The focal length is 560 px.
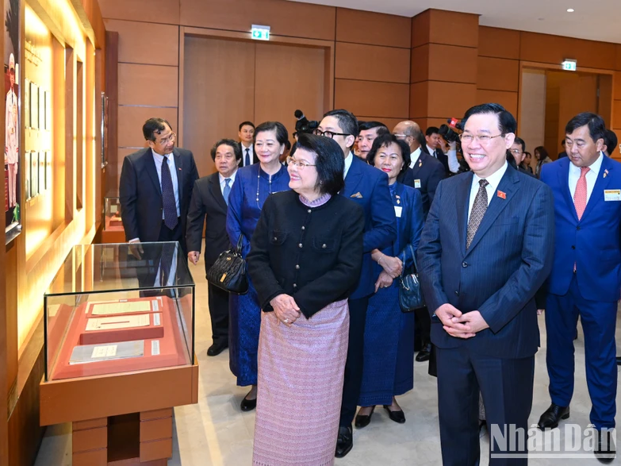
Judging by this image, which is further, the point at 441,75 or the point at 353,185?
the point at 441,75

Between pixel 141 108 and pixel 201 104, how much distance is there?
1035 mm

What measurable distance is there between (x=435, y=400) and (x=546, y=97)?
10.8 metres

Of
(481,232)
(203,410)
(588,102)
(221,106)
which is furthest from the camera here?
(588,102)

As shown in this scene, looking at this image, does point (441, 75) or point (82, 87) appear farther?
point (441, 75)

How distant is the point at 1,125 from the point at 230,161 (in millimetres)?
2117

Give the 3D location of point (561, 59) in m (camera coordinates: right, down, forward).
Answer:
(4.87, -3.35, 10.81)

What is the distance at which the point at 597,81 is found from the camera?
38.4 feet

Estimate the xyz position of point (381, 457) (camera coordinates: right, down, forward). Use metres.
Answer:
(0.36, 1.13, 2.81)

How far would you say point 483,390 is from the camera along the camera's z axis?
212 cm

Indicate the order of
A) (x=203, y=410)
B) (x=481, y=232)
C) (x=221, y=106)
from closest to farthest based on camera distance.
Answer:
(x=481, y=232)
(x=203, y=410)
(x=221, y=106)

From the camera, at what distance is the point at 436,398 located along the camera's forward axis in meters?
3.53

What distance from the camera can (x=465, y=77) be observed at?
370 inches

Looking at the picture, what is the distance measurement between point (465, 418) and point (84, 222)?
15.6 ft

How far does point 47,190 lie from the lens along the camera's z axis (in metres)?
4.19

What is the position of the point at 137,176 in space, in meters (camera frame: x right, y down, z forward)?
(-1.35, -0.44, 4.35)

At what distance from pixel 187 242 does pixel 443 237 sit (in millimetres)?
2419

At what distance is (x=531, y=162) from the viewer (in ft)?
38.9

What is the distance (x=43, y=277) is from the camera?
11.4ft

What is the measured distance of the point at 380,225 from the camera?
2771 millimetres

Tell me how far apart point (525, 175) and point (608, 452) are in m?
1.65

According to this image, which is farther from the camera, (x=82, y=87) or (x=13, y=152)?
(x=82, y=87)

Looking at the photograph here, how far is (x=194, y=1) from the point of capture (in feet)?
27.4
